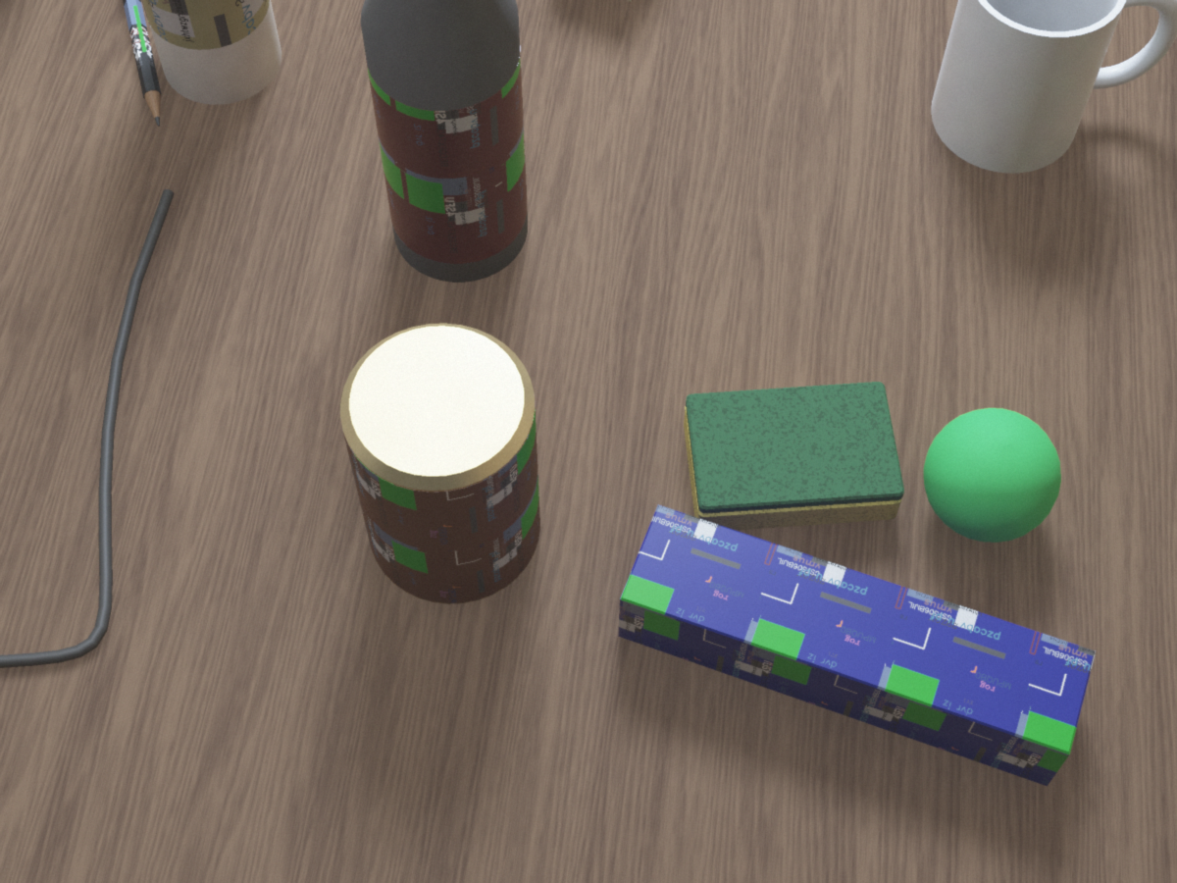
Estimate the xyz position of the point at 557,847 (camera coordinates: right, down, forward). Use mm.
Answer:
(-12, 160, 692)

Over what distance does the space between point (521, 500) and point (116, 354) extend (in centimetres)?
22.4

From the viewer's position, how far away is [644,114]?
87.4 centimetres

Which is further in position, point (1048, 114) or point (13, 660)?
point (1048, 114)

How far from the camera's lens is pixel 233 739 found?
2.340ft

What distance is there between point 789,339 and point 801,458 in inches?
3.15

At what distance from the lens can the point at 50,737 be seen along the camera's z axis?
0.713 m

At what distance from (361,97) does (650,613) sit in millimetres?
329

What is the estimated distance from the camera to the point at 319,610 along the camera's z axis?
29.18 inches

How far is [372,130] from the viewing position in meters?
0.869

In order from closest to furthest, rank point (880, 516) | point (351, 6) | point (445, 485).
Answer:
point (445, 485) < point (880, 516) < point (351, 6)

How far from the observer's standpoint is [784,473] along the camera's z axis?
74.6 centimetres

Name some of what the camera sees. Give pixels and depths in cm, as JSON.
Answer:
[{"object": "sponge", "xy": [793, 456], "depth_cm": 75.0}, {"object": "can", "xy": [444, 460], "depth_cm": 65.1}]

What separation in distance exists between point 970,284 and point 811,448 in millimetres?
135

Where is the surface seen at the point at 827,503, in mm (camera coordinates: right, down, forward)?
(101, 26, 743)

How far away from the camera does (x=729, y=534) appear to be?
716 mm

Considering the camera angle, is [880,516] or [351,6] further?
[351,6]

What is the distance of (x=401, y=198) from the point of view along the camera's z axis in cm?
78.3
